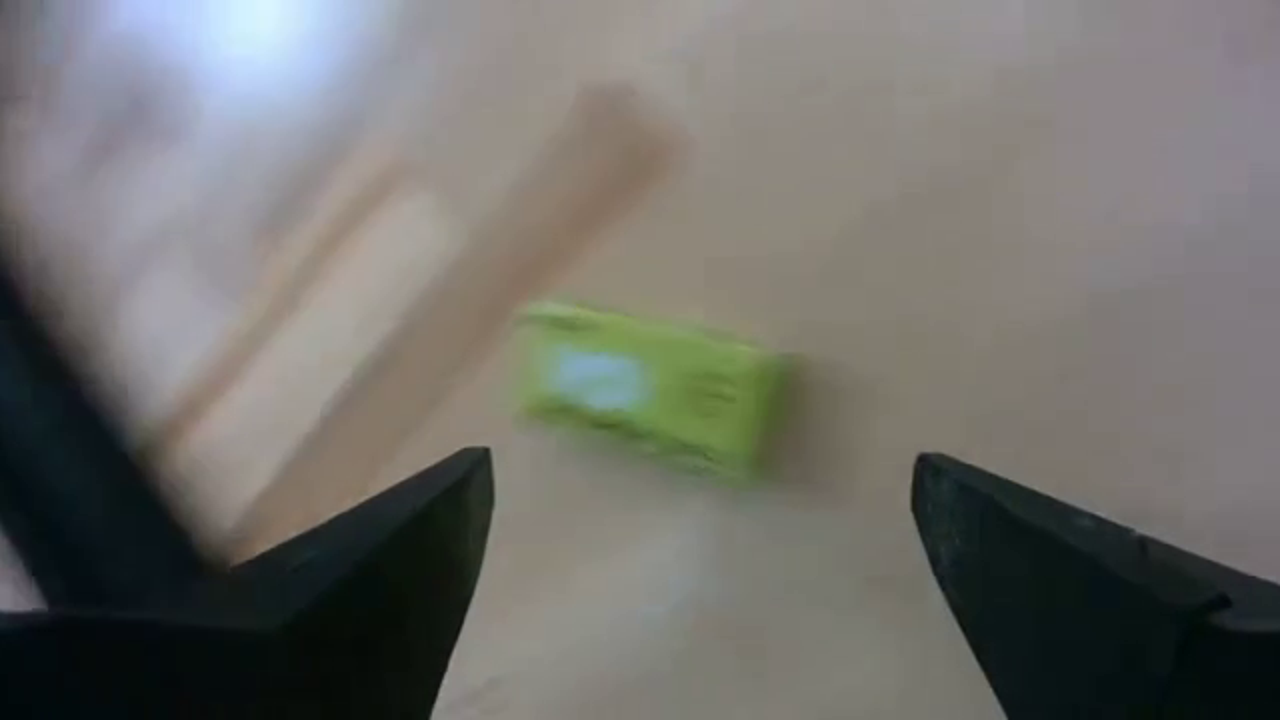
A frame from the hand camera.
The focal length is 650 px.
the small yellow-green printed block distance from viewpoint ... 14 centimetres.
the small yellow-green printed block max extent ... 6 centimetres.
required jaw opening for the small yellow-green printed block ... 3 centimetres.
